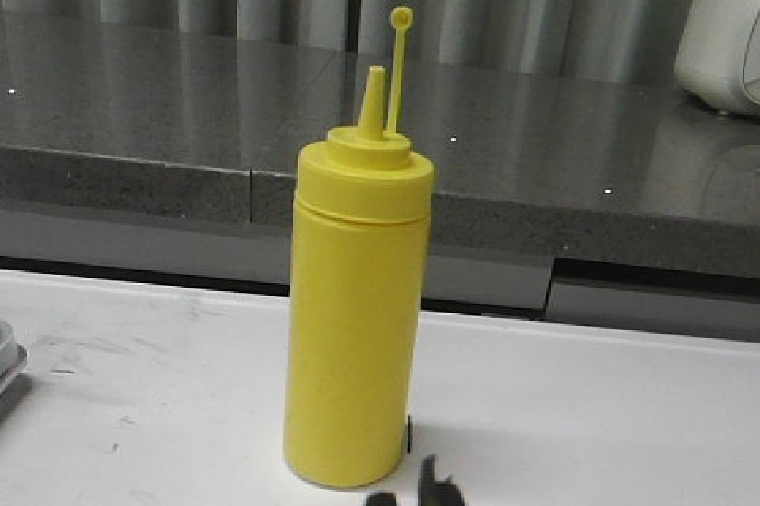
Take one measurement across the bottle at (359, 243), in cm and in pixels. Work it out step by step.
True size ≈ 19.7 cm
Endpoints: (342, 485), (372, 67)
Size in pixels = √((372 − 342)² + (485 − 67)²) = 419 px
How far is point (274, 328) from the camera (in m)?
0.544
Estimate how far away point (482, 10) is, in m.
1.092
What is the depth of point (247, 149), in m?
0.594
